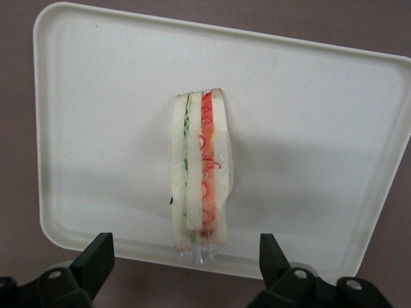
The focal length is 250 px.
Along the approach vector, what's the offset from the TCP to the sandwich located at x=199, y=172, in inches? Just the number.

1.9

